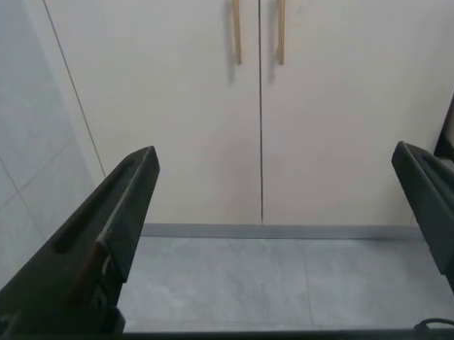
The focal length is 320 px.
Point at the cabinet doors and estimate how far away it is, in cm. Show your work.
Pixel: (264, 97)
Edge pixels: (261, 108), (448, 108)
Size in the image = 448 − 261 = 187 px
True size ≈ 40.9 cm
Distance = focal length × true size / size in the image = 320 × 40.9 / 187 = 70.0 cm
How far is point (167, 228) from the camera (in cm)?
100.4
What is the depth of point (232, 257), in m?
0.96
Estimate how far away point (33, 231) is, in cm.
61.7
